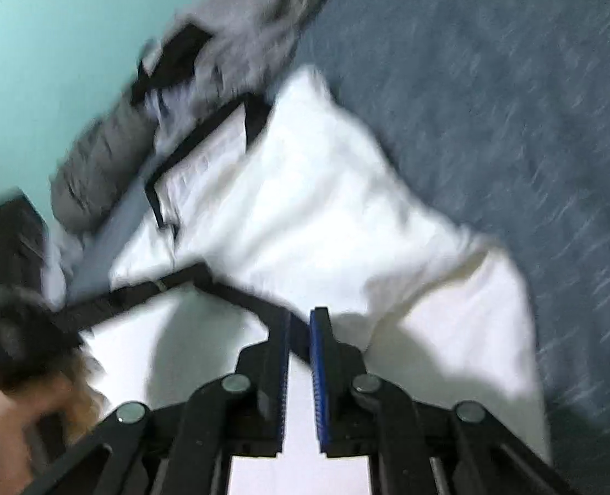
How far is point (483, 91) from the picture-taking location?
6.23 inches

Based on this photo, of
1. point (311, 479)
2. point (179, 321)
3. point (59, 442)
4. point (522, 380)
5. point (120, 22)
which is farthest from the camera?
point (120, 22)

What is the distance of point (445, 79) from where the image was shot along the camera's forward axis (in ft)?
0.604

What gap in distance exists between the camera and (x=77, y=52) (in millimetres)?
928

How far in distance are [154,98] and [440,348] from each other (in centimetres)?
82.7

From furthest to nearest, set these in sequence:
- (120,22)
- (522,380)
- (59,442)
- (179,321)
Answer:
(120,22), (179,321), (59,442), (522,380)

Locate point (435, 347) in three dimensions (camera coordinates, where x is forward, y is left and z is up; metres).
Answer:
(0.120, -0.050, -0.039)

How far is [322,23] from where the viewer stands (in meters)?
0.411

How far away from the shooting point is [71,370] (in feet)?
0.564

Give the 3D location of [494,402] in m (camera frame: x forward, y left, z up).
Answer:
(0.096, -0.066, -0.055)

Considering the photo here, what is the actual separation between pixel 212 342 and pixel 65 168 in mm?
1177

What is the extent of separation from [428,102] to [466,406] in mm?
179

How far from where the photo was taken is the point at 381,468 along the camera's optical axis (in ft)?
0.188

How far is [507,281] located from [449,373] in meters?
0.041

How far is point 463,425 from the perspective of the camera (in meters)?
0.065

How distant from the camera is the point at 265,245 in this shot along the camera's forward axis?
0.220 metres

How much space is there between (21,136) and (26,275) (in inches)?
64.85

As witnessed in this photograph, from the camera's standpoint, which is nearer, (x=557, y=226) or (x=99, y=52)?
(x=557, y=226)

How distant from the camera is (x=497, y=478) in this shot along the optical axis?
0.049 metres

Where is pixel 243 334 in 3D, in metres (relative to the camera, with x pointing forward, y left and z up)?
(0.205, 0.038, -0.055)

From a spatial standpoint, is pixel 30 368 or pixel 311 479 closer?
pixel 311 479

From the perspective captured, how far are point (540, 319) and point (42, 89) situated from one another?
1.660 metres

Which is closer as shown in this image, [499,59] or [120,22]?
[499,59]
